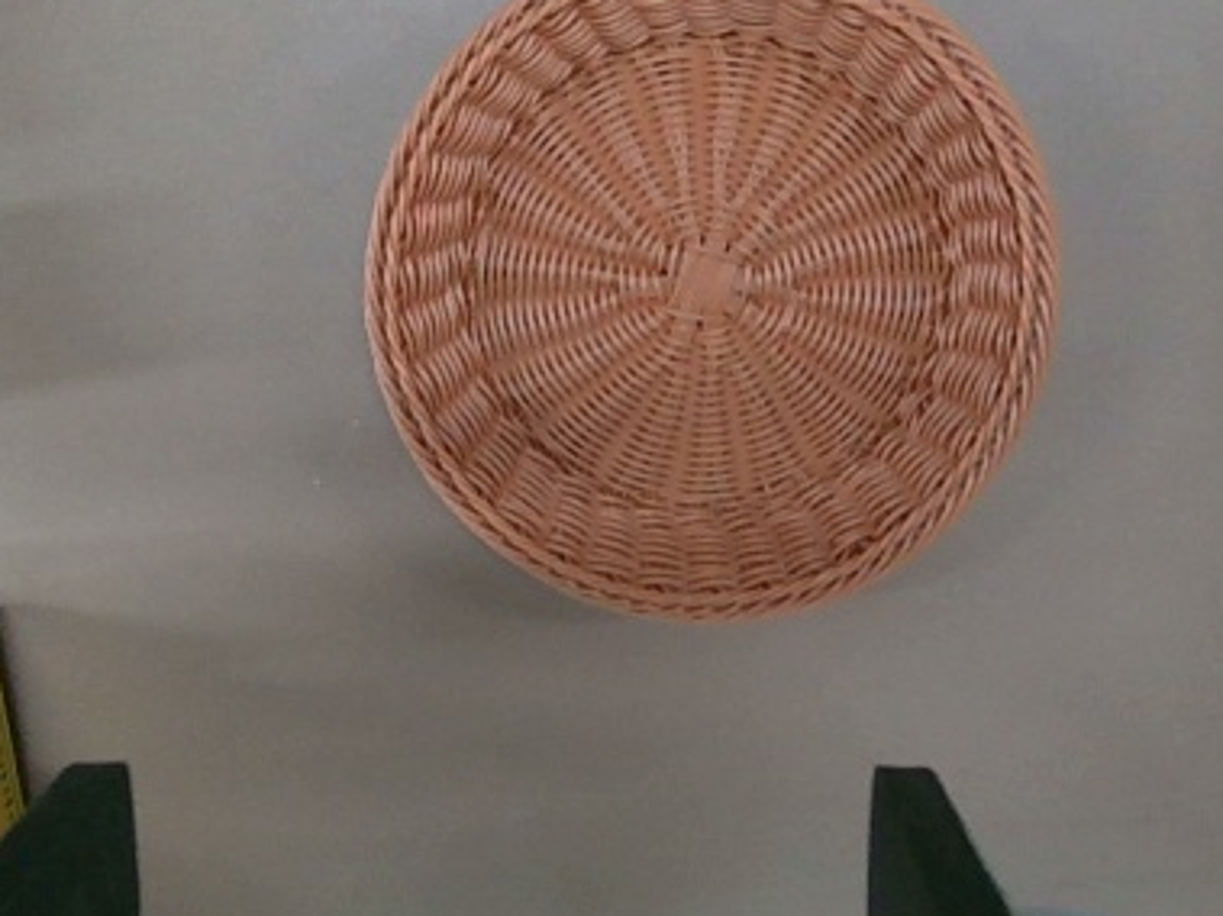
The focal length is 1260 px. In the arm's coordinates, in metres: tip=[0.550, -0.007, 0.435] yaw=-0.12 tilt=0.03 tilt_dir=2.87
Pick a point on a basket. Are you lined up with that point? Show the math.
Basket: at (714, 240)
Going straight down, the gripper lands at: (605, 351)
Gap right in the picture ~ 0.050 m
Gap up in the picture ~ 0.050 m
Picture right, in the arm's axes = (cos(yaw), sin(yaw)) = (cos(-0.12), sin(-0.12)) = (0.993, -0.120)
Picture up, in the arm's axes = (-sin(yaw), cos(yaw)) = (0.120, 0.993)
Move = gap right * picture right + gap up * picture up = 0.050 * (0.993, -0.120) + 0.050 * (0.120, 0.993) = (0.056, 0.044) m
Goal = tip + move = (0.550, -0.007) + (0.056, 0.044) = (0.606, 0.037) m
Distance to move = sqrt(0.056**2 + 0.044**2) = 0.071 m
Lined up (within 0.02 m)? 0.071 >= 0.02, so no
